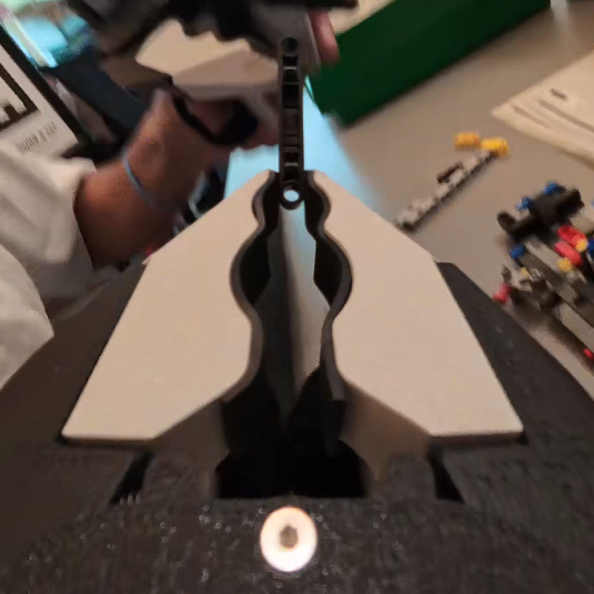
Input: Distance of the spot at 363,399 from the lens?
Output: 0.072 metres.
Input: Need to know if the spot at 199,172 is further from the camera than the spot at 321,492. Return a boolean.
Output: True
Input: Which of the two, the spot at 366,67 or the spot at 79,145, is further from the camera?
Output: The spot at 79,145.
